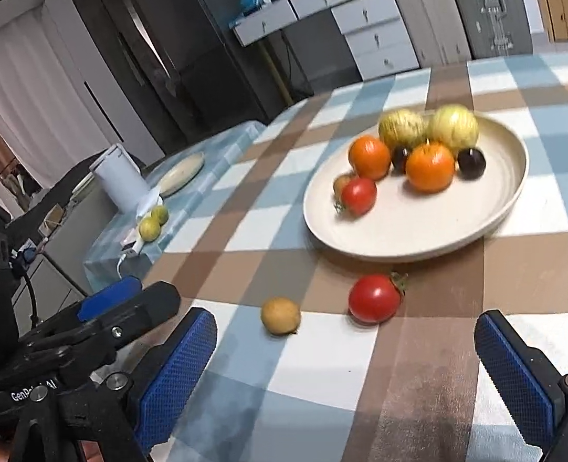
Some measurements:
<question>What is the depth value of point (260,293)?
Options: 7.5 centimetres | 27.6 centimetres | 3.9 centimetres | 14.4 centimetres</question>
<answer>27.6 centimetres</answer>
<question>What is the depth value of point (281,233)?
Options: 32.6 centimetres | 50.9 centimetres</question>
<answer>32.6 centimetres</answer>
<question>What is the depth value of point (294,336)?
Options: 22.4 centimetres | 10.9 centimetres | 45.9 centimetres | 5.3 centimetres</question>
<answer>22.4 centimetres</answer>
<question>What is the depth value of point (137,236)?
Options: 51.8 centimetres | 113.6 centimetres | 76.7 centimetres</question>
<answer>76.7 centimetres</answer>
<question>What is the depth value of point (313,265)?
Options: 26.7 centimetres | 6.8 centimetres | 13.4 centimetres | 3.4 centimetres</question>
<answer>26.7 centimetres</answer>
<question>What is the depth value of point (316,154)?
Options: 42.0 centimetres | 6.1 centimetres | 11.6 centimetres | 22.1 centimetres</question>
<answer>42.0 centimetres</answer>
